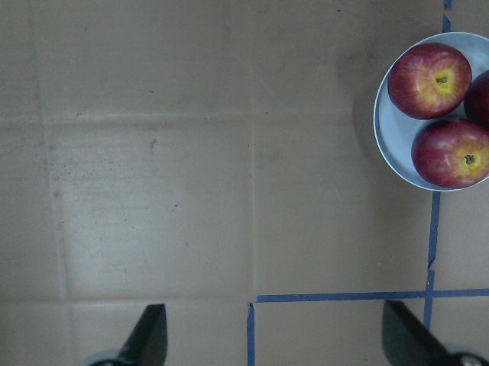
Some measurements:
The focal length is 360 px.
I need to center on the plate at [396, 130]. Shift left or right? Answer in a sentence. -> Aligning the TCP with the plate at [396, 130] requires a shift to the right.
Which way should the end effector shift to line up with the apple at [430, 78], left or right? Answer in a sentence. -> Horizontally, the apple at [430, 78] is offset from the gripper to the right.
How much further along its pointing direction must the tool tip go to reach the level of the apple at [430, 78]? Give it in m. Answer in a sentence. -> Ignoring sideways offset, the apple at [430, 78] is ahead of the fingertips along the gripper's pointing direction by 0.212 m.
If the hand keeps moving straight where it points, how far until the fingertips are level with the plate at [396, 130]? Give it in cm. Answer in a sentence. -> Looking down the gripper's axis, the fingertips are behind the plate at [396, 130] by 27.7 cm.
